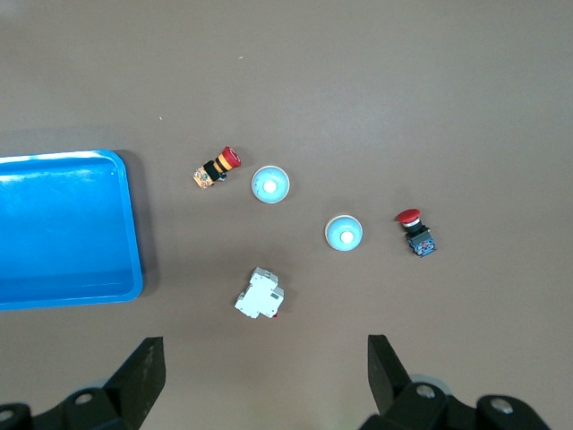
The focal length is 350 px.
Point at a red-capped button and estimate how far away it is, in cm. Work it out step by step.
Pixel: (408, 215)
Opposite edges: (398, 221), (419, 211)
Size in pixels = √((419 - 398)² + (221 - 211)²) = 23 px
Real size ≈ 3.8 cm
Depth = focal length · real size / size in pixels = 350 · 3.8 / 23 = 57.8 cm
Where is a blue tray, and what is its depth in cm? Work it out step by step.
Pixel: (68, 244)
Opposite edges: (61, 153), (72, 304)
Size in pixels = √((72 - 61)² + (304 - 153)²) = 151 px
Real size ≈ 26.1 cm
Depth = focal length · real size / size in pixels = 350 · 26.1 / 151 = 60.5 cm
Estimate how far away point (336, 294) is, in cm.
63.4
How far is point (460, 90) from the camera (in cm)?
57.0
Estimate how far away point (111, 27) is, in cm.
55.7
